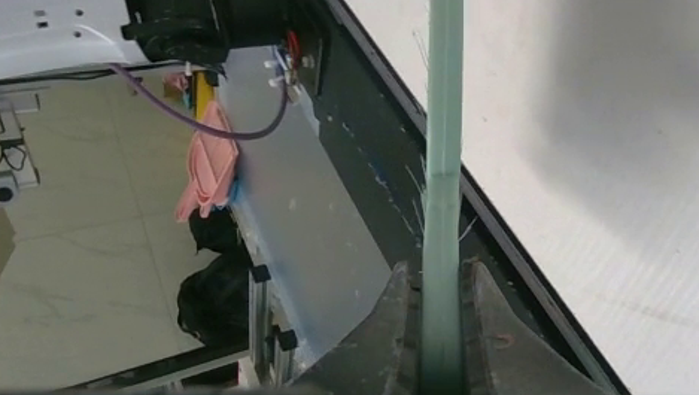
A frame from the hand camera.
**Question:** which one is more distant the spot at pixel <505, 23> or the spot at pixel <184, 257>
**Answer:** the spot at pixel <184, 257>

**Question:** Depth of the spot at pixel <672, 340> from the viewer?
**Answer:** 263 millimetres

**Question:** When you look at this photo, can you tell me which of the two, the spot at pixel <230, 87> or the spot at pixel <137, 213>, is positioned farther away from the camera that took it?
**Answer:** the spot at pixel <137, 213>

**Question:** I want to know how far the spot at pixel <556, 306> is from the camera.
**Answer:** 341 millimetres

